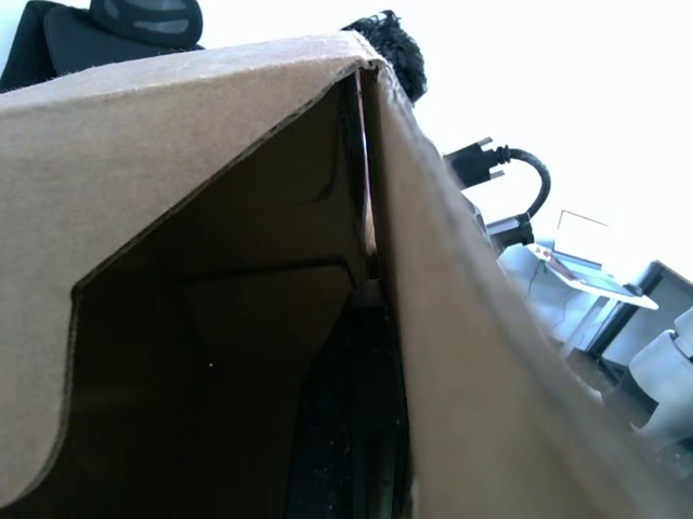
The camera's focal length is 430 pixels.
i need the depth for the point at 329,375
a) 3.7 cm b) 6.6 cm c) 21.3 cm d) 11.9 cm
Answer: b)
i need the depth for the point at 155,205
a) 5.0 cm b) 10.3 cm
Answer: a)
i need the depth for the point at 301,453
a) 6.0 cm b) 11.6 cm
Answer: a)
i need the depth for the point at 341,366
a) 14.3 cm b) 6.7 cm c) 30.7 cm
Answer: b)
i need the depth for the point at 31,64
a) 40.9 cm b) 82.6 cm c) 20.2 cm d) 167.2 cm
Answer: b)
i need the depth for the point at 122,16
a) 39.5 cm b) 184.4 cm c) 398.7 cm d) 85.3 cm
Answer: d)
